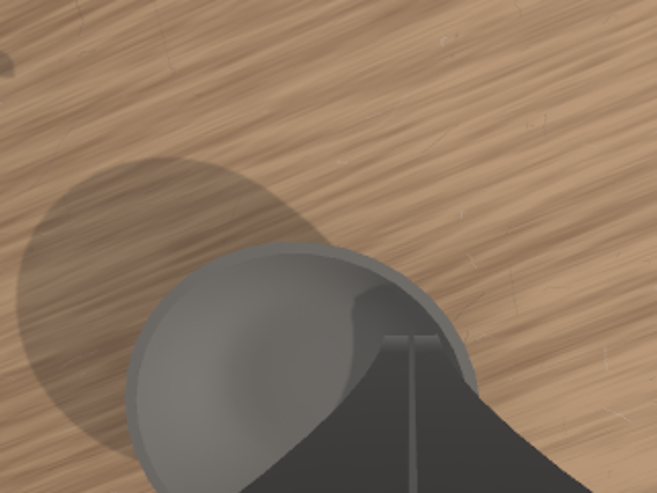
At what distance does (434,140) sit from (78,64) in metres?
0.10

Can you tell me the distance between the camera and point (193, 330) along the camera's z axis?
19.5 centimetres

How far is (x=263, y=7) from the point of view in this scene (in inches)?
7.27

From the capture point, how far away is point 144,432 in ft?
0.63

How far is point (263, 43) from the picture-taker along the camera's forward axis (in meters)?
0.19

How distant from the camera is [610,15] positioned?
0.17m

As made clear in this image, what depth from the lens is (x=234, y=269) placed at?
181 millimetres

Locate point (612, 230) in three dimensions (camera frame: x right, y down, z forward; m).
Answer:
(0.077, -0.004, 0.185)

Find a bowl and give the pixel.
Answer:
[265,363]

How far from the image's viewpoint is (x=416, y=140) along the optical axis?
187 millimetres

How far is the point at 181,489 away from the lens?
19.7cm

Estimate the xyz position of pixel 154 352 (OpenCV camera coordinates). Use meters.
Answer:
(-0.044, 0.027, 0.189)
